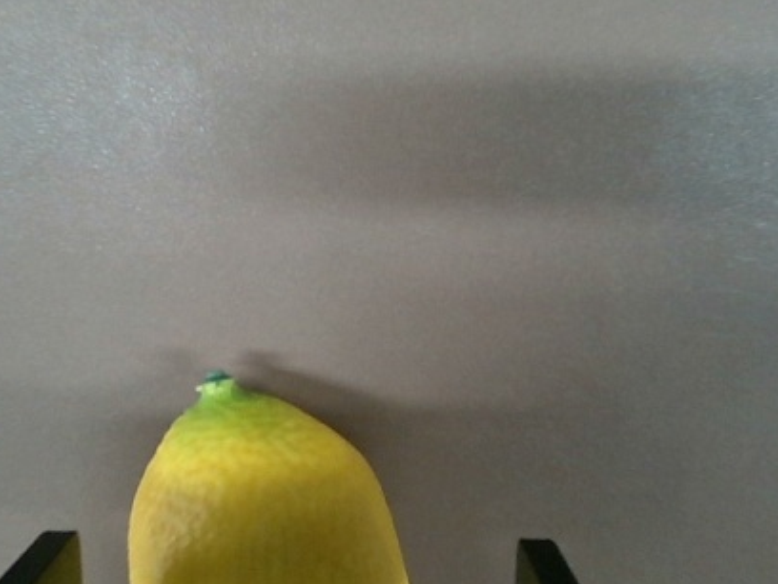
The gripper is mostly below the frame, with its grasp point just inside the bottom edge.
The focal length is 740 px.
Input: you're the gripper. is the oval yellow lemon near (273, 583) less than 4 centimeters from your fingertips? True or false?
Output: True
